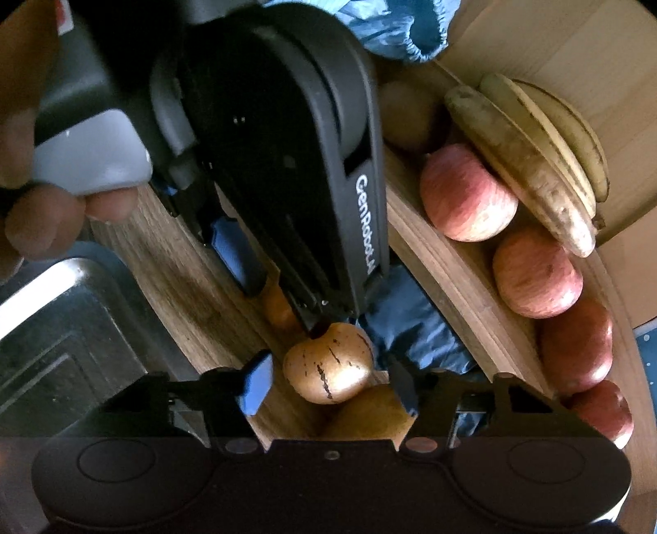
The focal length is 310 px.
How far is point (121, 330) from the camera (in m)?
0.135
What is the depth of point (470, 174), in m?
0.149
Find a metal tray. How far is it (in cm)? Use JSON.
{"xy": [81, 332], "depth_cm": 12.3}
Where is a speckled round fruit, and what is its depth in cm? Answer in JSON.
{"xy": [327, 369], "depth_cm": 14.3}
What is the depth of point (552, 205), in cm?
12.7
